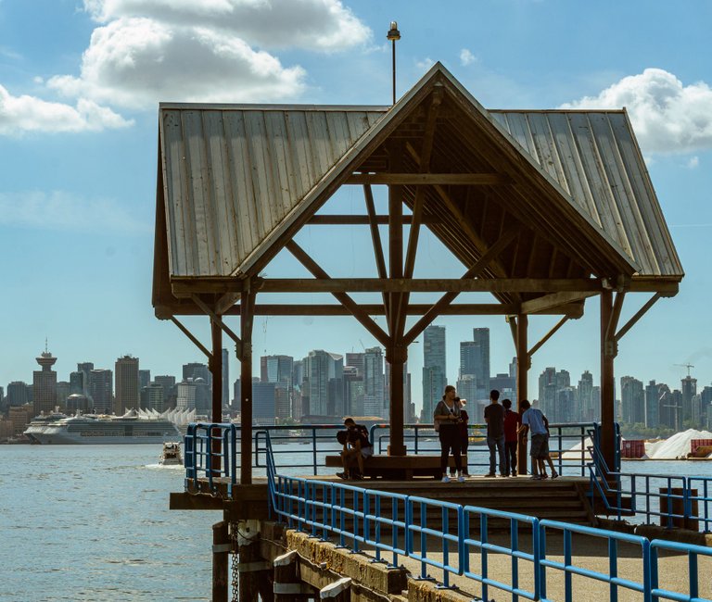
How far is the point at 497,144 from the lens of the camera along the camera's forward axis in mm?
21578

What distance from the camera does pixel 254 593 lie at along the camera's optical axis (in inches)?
902

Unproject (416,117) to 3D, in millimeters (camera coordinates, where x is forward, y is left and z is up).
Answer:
(22828, -1000, 3029)

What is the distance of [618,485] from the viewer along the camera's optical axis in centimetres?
2255

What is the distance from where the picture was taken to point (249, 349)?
864 inches

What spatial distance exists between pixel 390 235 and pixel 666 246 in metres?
5.30

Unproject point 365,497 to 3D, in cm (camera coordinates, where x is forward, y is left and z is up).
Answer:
(1730, -12, -246)

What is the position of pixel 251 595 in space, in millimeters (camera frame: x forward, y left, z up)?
(22906, 1723, -4862)

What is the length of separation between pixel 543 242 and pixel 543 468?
472cm

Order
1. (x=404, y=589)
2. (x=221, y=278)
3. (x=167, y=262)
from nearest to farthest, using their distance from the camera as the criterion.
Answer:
(x=404, y=589)
(x=221, y=278)
(x=167, y=262)

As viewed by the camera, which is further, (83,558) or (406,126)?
(83,558)

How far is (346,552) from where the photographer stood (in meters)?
17.5

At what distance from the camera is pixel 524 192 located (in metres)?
22.7

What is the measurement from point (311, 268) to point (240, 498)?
4.23 m

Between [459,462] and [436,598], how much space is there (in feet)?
30.5

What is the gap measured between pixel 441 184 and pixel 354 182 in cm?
223

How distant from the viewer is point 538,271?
2723 centimetres

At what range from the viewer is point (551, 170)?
2397 centimetres

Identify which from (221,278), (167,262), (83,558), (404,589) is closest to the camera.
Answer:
(404,589)

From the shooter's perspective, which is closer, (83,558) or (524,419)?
(524,419)

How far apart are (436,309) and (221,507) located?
18.4 feet

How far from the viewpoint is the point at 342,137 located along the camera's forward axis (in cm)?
2366
